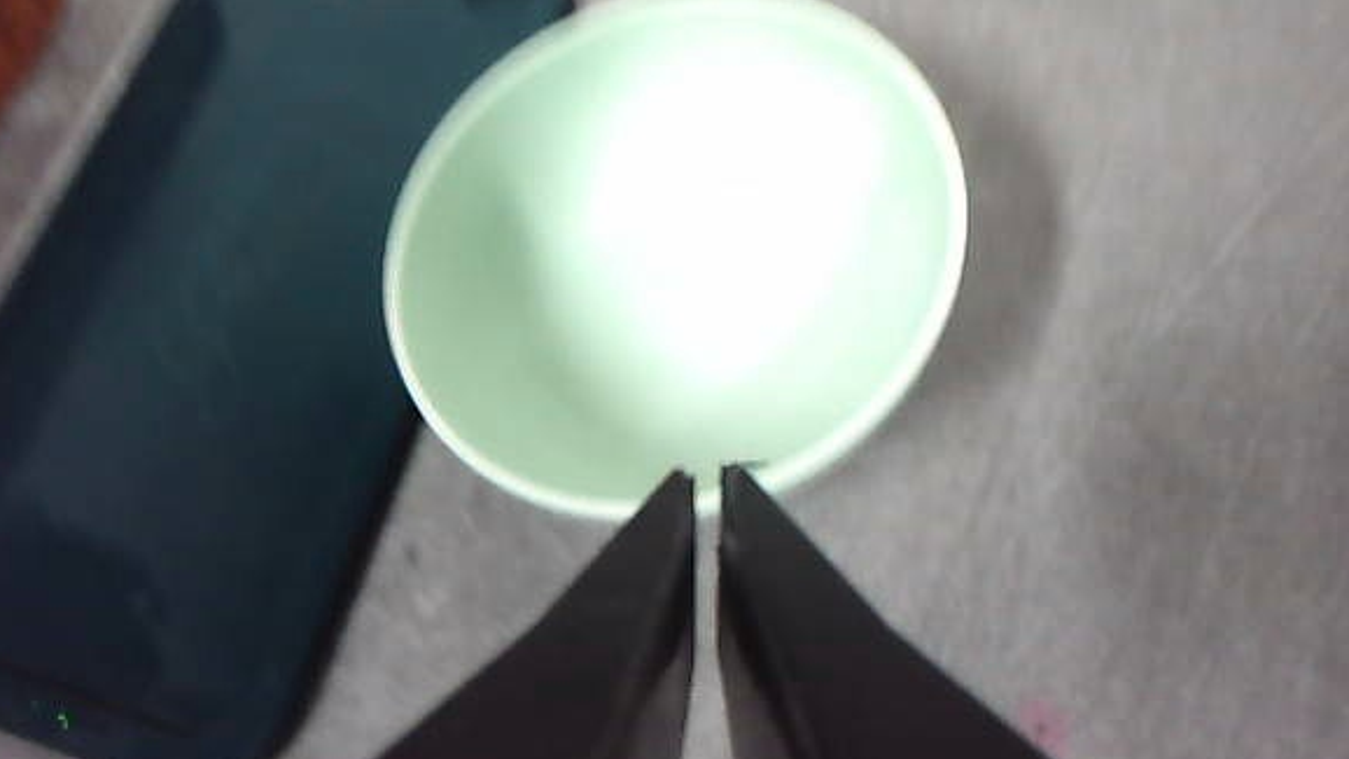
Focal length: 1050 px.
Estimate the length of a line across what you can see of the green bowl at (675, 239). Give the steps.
Physical size ≈ 13.3 cm
Edges: (391, 333), (961, 168)
Size in pixels = √((961 − 391)² + (333 − 168)²) = 593 px
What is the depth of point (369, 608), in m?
0.272
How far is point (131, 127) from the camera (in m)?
0.366
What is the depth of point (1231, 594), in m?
0.227
